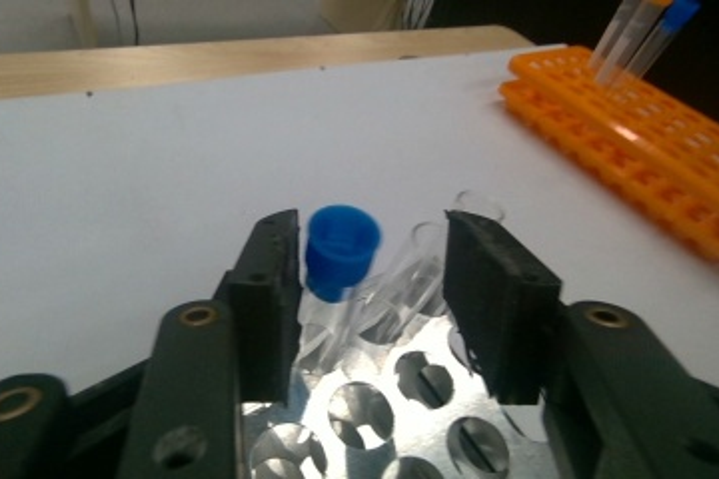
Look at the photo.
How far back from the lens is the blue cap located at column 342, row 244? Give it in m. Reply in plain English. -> From the lens, the blue cap located at column 342, row 244 is about 0.101 metres away.
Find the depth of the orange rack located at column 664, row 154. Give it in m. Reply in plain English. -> The orange rack located at column 664, row 154 lies at roughly 0.324 metres from the camera.
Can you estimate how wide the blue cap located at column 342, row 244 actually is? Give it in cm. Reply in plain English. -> To fit around the blue cap located at column 342, row 244, the fingers should spread 1.5 centimetres.
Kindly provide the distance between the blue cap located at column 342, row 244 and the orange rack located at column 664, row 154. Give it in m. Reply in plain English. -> A straight line from the blue cap located at column 342, row 244 to the orange rack located at column 664, row 154 would be 0.341 metres long.
